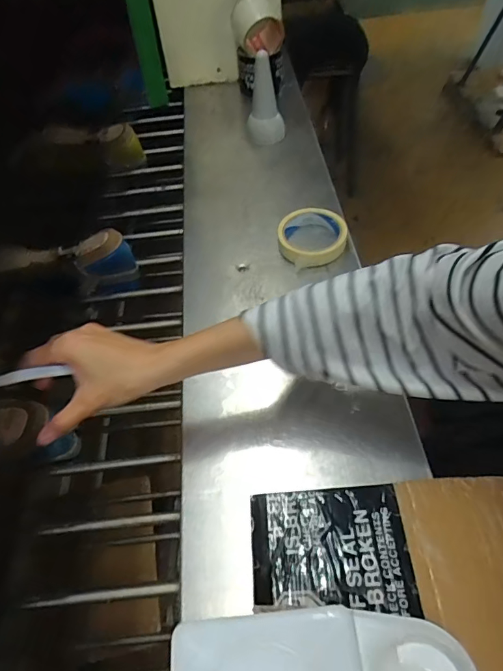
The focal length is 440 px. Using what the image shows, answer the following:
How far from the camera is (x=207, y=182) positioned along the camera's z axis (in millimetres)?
704

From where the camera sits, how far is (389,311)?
0.343 m

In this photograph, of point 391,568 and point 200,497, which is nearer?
point 391,568

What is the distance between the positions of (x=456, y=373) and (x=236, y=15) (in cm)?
91.5

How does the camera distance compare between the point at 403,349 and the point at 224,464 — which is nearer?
the point at 403,349

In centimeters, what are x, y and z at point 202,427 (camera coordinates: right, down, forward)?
(-5.5, 10.4, 49.1)

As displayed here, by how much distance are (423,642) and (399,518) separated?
9.6 centimetres

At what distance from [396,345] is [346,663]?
0.717 feet

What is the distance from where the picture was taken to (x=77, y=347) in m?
0.381

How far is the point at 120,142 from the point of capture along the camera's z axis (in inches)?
31.13

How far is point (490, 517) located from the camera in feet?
1.224

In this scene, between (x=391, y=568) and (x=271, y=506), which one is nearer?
(x=391, y=568)

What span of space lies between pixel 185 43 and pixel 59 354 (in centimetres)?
102.4

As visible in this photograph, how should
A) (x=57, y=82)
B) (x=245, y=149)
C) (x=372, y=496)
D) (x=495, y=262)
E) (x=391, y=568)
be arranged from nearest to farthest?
(x=495, y=262) → (x=391, y=568) → (x=372, y=496) → (x=245, y=149) → (x=57, y=82)

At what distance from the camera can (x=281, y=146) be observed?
75.1cm

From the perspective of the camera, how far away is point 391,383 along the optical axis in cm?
36.4

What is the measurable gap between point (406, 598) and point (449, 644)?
0.147 ft

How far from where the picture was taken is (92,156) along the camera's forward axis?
31.89 inches

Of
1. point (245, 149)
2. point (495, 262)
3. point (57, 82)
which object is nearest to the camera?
point (495, 262)

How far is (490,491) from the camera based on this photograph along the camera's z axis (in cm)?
38.4

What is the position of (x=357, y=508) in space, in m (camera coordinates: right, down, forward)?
(0.095, 0.154, 0.385)

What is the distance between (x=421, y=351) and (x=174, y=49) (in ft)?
3.694

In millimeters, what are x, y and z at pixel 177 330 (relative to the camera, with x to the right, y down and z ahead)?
(-102, -7, 606)
